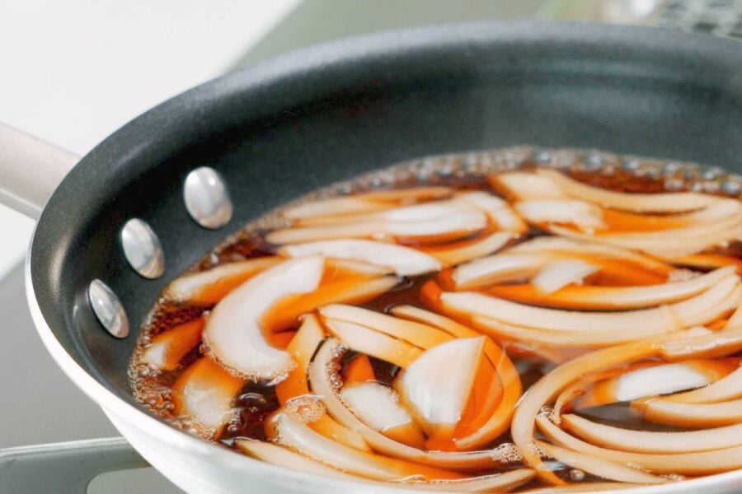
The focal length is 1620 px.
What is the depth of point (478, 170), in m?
0.444
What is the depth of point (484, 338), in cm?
36.8
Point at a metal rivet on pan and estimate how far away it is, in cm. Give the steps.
Position in the image: (207, 198)
Edge pixels: (196, 169), (219, 227)
Size in pixels = sqrt((219 - 196)^2 + (227 - 169)^2) = 62 px
Actual size: about 1.6 cm
Distance from the camera = focal length * actual size / size in pixels = 1620 * 1.6 / 62 = 41.8 cm
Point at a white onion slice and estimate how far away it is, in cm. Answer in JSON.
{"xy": [725, 431], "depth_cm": 33.0}
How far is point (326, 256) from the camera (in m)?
0.406
